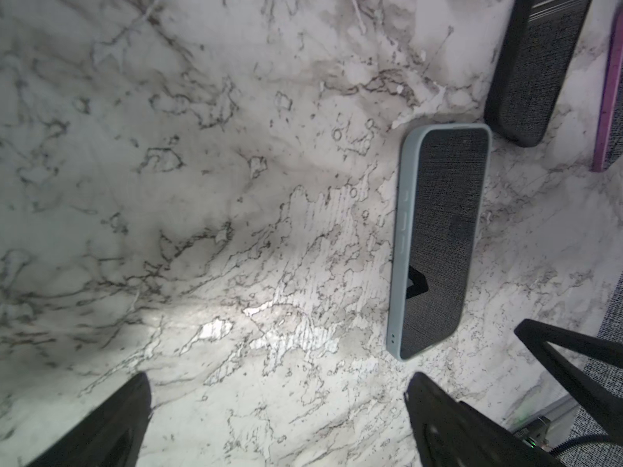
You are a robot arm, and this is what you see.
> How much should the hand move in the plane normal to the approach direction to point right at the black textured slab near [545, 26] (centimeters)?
To center the black textured slab near [545, 26] on the tool axis, the gripper moves 18.3 centimeters right and 12.9 centimeters up.
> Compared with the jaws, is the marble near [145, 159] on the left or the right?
From what I can see, left.
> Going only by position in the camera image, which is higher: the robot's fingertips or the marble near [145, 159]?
The marble near [145, 159] is higher in the camera image.
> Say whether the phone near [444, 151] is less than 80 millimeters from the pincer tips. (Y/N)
N
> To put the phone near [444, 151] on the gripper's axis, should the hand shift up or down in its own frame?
For pointing at the phone near [444, 151], the required vertical shift in the gripper's frame is up.
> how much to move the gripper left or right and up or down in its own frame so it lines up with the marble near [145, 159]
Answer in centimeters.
Aligning the claw with the marble near [145, 159] in the tool frame takes 4.8 centimeters left and 6.9 centimeters up.
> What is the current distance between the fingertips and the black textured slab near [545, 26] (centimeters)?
The black textured slab near [545, 26] is 27.1 centimeters away.
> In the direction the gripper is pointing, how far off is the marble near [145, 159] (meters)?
0.039 meters forward.
